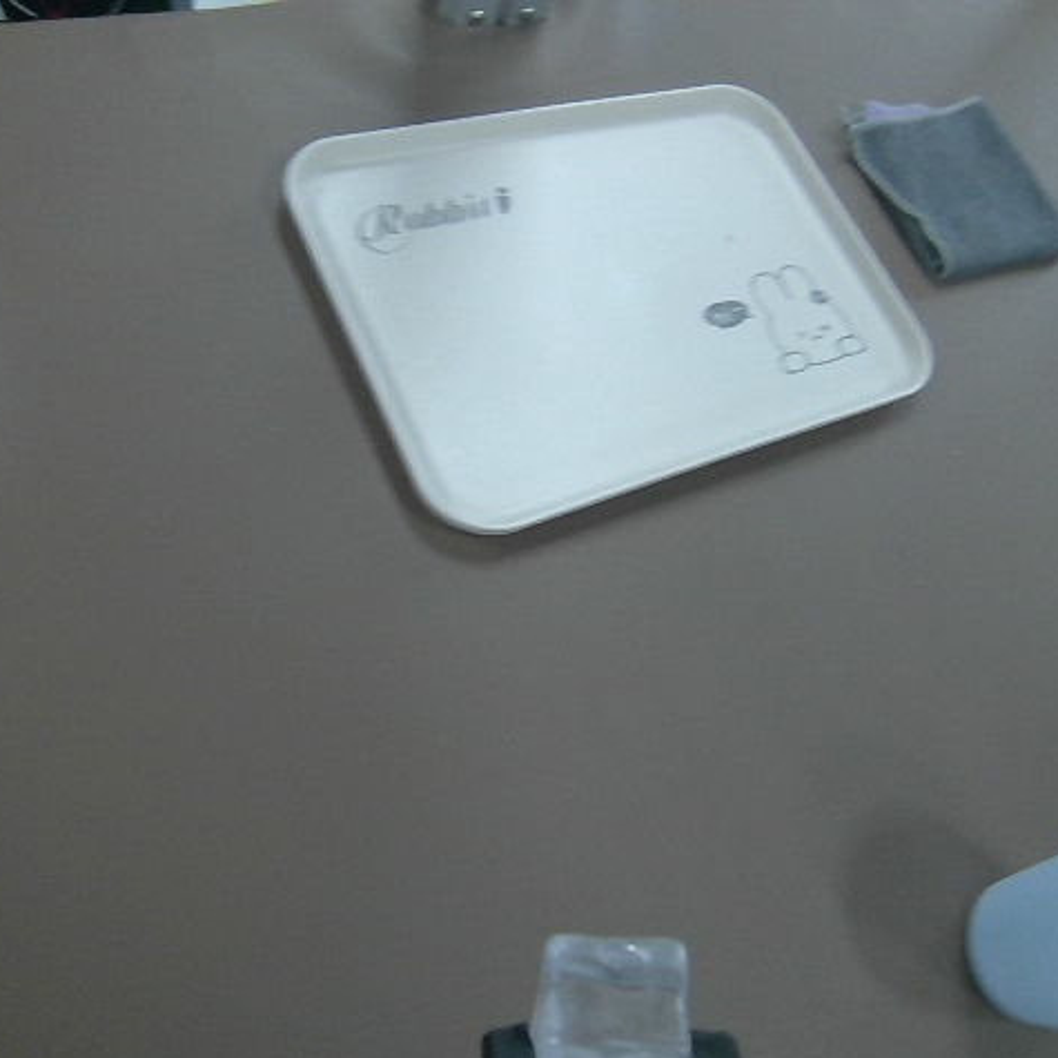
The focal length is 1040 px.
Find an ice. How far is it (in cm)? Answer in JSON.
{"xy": [609, 1012], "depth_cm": 16.3}
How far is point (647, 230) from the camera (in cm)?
58.0
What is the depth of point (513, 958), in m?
0.39
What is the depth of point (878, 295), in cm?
61.9
